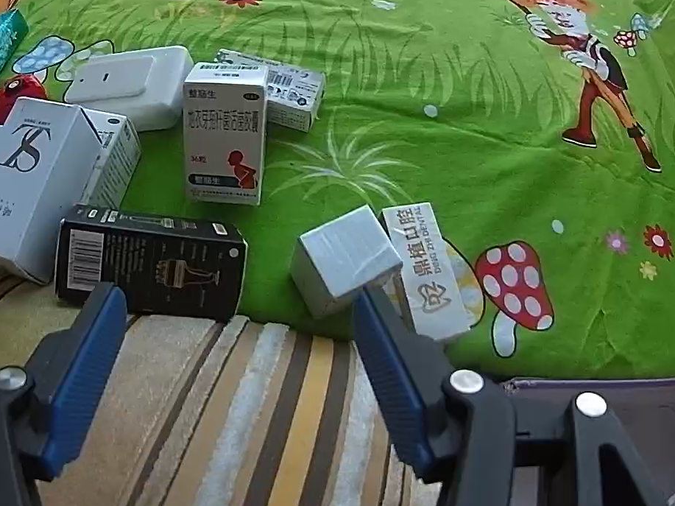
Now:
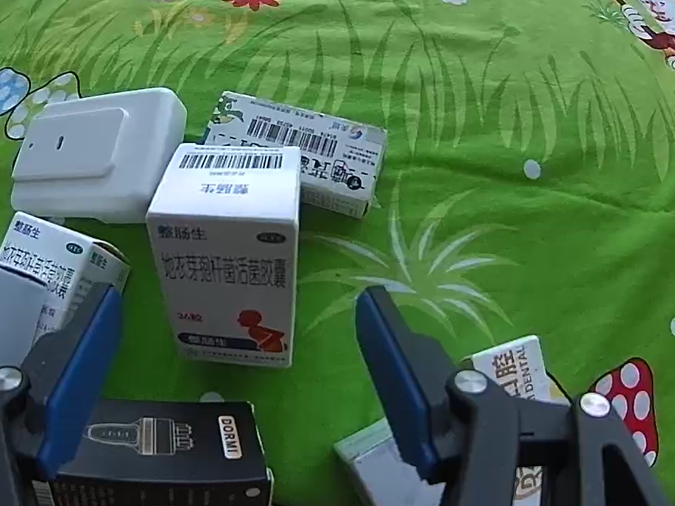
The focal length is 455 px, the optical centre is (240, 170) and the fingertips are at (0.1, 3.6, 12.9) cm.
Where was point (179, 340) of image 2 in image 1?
[189, 182]
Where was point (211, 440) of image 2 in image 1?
[208, 227]
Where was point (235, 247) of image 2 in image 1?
[231, 103]
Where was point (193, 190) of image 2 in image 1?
[209, 74]
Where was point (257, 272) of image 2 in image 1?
[242, 121]
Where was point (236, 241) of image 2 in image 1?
[232, 99]
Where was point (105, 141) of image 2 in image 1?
[140, 75]
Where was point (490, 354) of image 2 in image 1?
[394, 210]
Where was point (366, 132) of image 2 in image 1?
[311, 74]
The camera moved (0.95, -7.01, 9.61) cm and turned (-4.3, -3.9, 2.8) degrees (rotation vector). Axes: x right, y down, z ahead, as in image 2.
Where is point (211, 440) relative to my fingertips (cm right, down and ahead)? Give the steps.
Match in image 1: (208, 227)
Lens distortion: too large to triangulate
Depth ≈ 12.0 cm
Right of the camera ≈ -0.9 cm
Down from the camera ≈ 8.2 cm
Offset = (right, down, depth) - fingertips = (-0.9, 8.2, 12.0) - (0.1, 3.6, 12.9) = (-1.0, 4.6, -0.9) cm
Would closing now pinch that exact spot? no
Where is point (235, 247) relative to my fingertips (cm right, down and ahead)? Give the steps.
Match in image 1: (231, 103)
Lens distortion: small
Corrected for the turn = (231, 103) rotated by (4.3, 3.9, -2.8) degrees = (258, 67)
Shift in y = 67 - 247 = -180 px
Pixels from centre = 67 - 170 = -103 px
Depth = (focal length * move down - pixels from centre * move ahead) / shift = (455 * (-7.01) - (-103) * 9.61) / (-180) = (-3189.55 - (-989.83)) / (-180) = -2199.72 / (-180) = 12.2 cm
Right of the camera = (x - centre x) * depth / focal length = (235 - 240) * 12.2 / 455 = -0.1 cm
Down from the camera = (y - centre y) * depth / focal length = (247 - 170) * 12.2 / 455 = 2.1 cm
Offset = (right, down, depth) - fingertips = (-0.1, 2.1, 12.2) - (0.1, 3.6, 12.9) = (-0.2, -1.5, -0.7) cm
Would closing now pinch that exact spot? maybe
